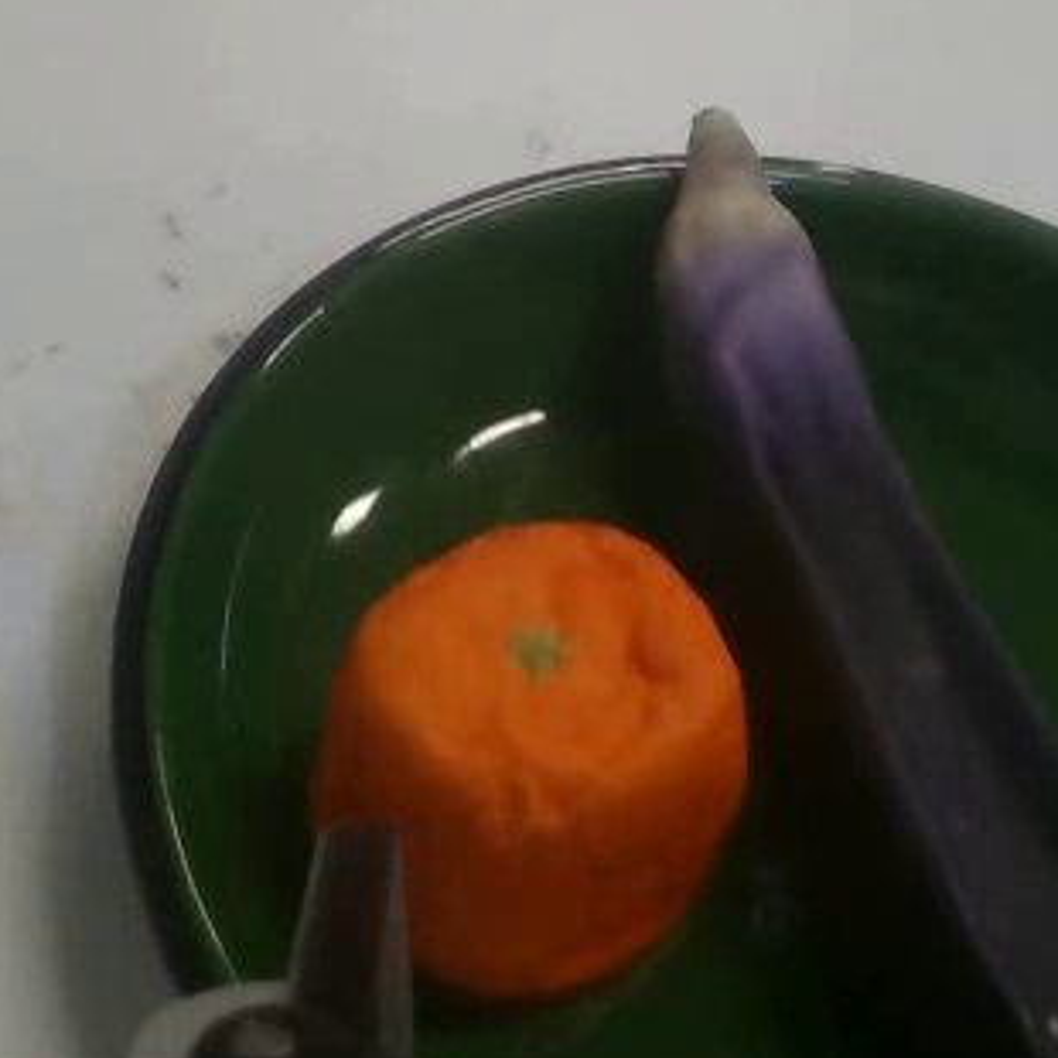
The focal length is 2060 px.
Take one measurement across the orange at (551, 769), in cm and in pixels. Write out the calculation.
True size ≈ 6.8 cm
Edge pixels: (413, 576), (670, 933)
Apparent size = sqrt((670 - 413)^2 + (933 - 576)^2) = 440 px
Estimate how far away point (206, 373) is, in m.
0.37
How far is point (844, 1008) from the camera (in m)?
0.31
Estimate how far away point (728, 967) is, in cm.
31.4
